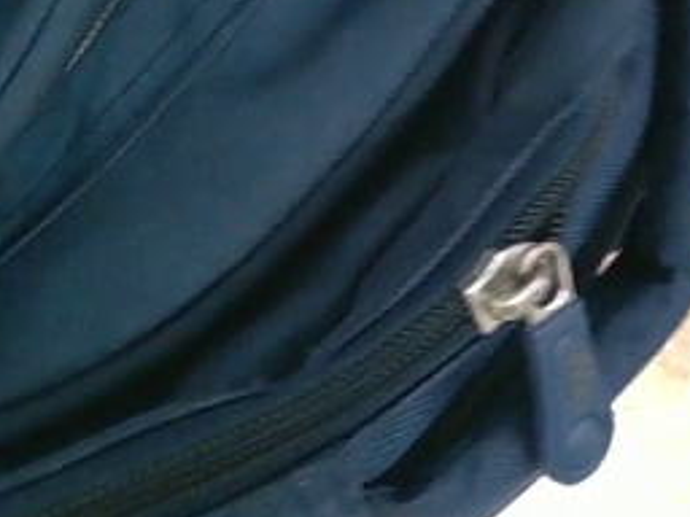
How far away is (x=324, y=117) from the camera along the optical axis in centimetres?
15.8

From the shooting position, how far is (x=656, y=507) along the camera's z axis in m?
0.234

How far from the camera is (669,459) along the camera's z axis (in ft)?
0.780

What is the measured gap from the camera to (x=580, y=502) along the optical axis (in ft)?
0.751

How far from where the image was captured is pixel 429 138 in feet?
0.544
